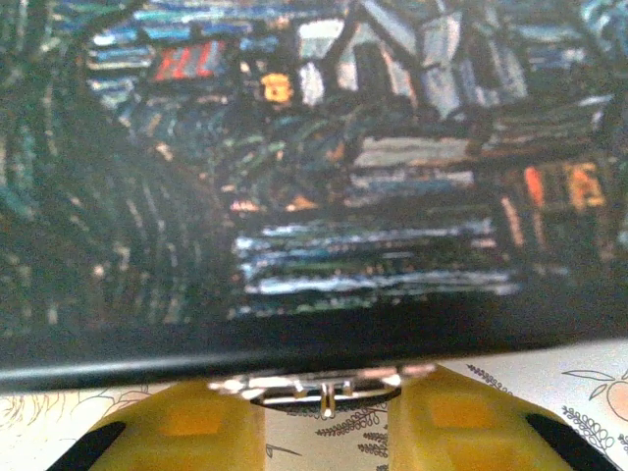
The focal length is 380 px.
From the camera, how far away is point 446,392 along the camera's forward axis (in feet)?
0.23

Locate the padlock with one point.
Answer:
[323, 391]

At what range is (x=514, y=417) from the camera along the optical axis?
0.06 m

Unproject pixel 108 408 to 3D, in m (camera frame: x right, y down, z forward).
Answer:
(-0.060, 0.050, 0.109)

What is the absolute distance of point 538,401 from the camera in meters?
0.11

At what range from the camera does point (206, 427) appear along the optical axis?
2.74 inches

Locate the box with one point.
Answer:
(294, 195)

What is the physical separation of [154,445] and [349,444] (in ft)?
0.21

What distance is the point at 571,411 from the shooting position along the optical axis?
109mm

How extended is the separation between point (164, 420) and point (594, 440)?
0.12 metres

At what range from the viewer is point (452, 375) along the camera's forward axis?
0.08 meters

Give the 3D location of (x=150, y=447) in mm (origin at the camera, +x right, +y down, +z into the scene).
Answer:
(-26, 33, 58)

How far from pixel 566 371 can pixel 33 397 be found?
156 millimetres

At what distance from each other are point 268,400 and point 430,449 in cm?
3.6

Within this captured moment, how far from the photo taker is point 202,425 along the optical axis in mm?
71

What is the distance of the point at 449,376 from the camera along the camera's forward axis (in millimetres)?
78
